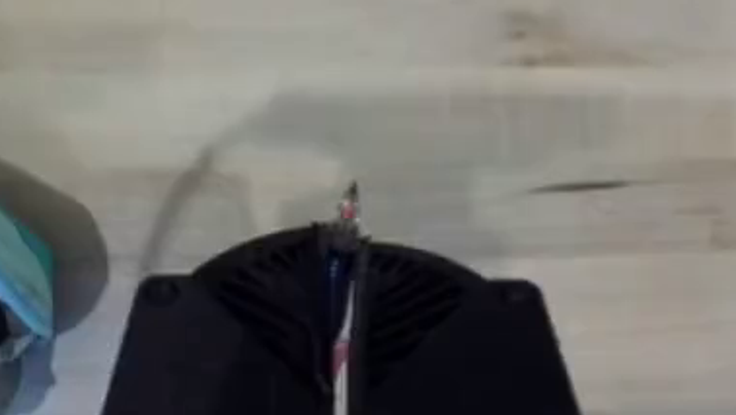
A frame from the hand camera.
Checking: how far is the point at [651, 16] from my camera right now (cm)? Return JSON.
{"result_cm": 36.0}
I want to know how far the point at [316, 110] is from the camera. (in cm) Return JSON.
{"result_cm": 33.5}
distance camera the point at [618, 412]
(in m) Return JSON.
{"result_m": 0.367}
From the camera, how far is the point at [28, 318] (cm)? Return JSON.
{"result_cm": 25.2}
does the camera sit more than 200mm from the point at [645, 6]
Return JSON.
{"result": true}
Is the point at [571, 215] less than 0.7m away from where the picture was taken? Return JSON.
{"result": true}
